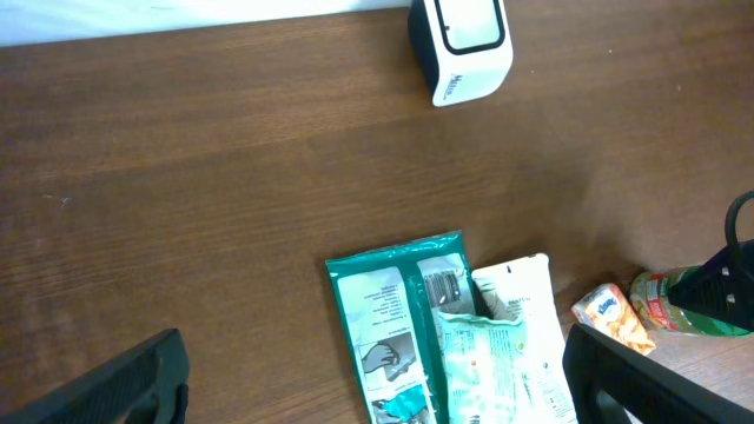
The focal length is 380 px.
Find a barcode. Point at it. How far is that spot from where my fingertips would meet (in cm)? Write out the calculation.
Where the fingertips would meet: pixel (374, 348), depth ≈ 9.5 cm
Barcode: pixel (443, 290), depth ≈ 37.5 cm
Ahead = object depth − fingertip depth = 37.5 − 9.5 = 28.0 cm
Right of the fingertips ≈ 6.5 cm
Down from the fingertips ≈ 4.2 cm
Total distance = √(ahead² + right² + down²) = √(28.0² + 6.5² + 4.2²) = 29.0 cm
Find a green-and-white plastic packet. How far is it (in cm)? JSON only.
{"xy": [398, 283], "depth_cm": 36.4}
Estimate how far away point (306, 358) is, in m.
0.35
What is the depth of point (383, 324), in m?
0.35
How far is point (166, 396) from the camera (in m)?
0.09
